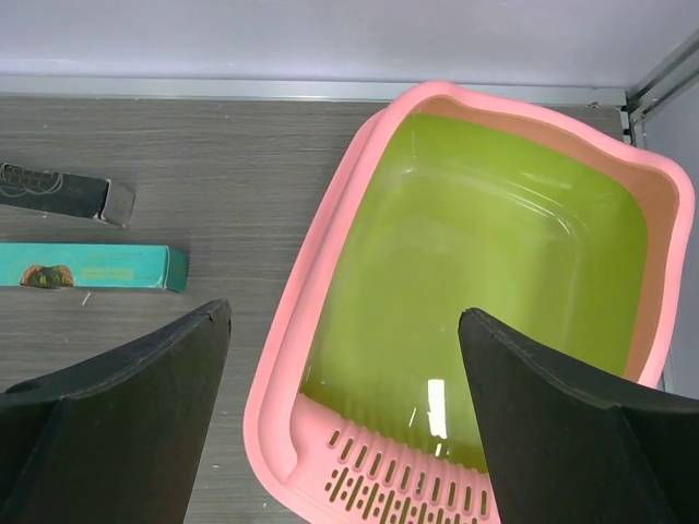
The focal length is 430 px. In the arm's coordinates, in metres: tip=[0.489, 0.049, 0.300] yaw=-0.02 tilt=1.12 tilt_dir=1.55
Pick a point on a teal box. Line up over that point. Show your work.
Teal box: at (45, 266)
Spot straight below the gripper: (347, 349)
Gap right in the image ≈ -0.275 m
Gap up in the image ≈ 0.068 m
Image right, in the arm's axes = (cos(yaw), sin(yaw)) = (cos(-0.02), sin(-0.02)) = (1.000, -0.020)
Image up, in the arm's axes = (-sin(yaw), cos(yaw)) = (0.020, 1.000)
Move = gap right × image right + gap up × image up = -0.275 × (1.000, -0.020) + 0.068 × (0.020, 1.000) = (-0.274, 0.074) m
Goal = tip + move = (0.489, 0.049) + (-0.274, 0.074) = (0.215, 0.123) m
Distance to move = √((-0.274)² + 0.074²) = 0.284 m
Lined up before moving (within 0.02 m)? 0.284 ≥ 0.02, so no
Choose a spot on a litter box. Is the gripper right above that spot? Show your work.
Litter box: at (470, 199)
Spot straight below the gripper: (347, 349)
Gap right in the image ≈ 0.126 m
Gap up in the image ≈ 0.154 m
Image right, in the arm's axes = (cos(yaw), sin(yaw)) = (cos(-0.02), sin(-0.02)) = (1.000, -0.020)
Image up, in the arm's axes = (-sin(yaw), cos(yaw)) = (0.020, 1.000)
Move = gap right × image right + gap up × image up = 0.126 × (1.000, -0.020) + 0.154 × (0.020, 1.000) = (0.129, 0.151) m
Goal = tip + move = (0.489, 0.049) + (0.129, 0.151) = (0.618, 0.200) m
Distance to move = √(0.129² + 0.151²) = 0.199 m
Lined up (within 0.02 m)? 0.199 ≥ 0.02, so no
